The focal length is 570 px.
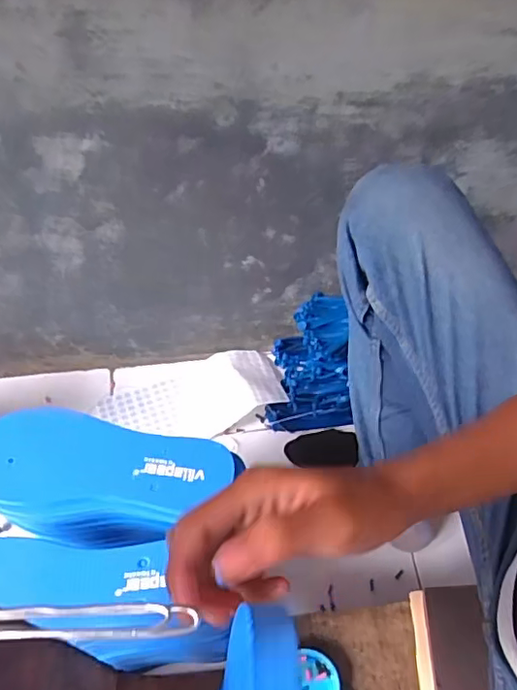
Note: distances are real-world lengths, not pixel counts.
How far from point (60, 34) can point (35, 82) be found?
0.167 feet

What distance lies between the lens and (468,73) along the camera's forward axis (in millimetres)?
571

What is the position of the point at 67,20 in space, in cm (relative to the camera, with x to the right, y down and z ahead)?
(-15.6, -26.4, 51.8)

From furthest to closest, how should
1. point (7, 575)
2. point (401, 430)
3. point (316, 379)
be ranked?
point (316, 379), point (401, 430), point (7, 575)

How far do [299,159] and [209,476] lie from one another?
1.165 feet

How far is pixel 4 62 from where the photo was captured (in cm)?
53.6

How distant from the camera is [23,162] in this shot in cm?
61.7

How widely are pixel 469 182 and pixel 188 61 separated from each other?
0.338 m

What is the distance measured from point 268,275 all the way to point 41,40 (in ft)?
1.160

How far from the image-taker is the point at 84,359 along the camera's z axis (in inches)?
34.76

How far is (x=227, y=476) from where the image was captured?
50.3cm

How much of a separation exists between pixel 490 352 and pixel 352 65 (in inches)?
12.04

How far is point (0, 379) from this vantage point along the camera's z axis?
34.20 inches

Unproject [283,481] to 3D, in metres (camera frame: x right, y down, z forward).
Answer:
(0.013, 0.070, 0.280)

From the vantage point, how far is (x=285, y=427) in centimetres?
81.2

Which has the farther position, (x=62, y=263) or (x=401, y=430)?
(x=62, y=263)

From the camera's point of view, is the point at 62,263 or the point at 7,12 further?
the point at 62,263

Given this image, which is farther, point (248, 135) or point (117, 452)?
point (248, 135)

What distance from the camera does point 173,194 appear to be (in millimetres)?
662

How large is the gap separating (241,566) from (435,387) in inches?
11.39

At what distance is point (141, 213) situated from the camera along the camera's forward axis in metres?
0.676

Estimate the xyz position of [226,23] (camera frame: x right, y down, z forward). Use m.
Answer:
(-0.025, -0.271, 0.524)

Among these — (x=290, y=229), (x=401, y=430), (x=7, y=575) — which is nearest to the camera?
(x=7, y=575)
